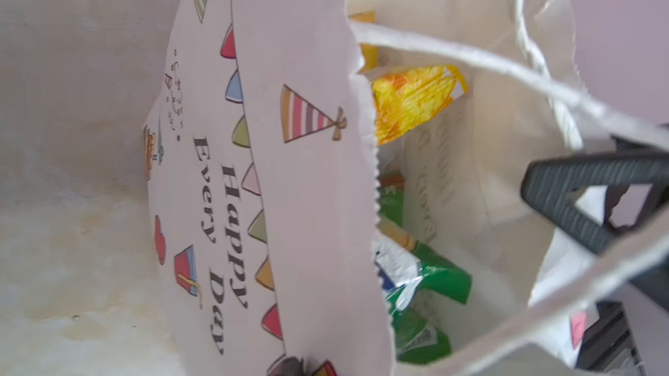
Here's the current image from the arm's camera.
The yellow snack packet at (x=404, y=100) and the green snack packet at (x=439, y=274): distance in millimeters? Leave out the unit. 77
